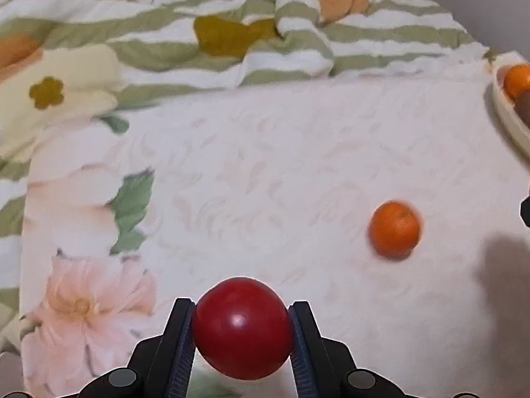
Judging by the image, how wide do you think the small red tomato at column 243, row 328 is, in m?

0.029 meters

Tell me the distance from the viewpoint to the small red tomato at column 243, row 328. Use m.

0.101 meters

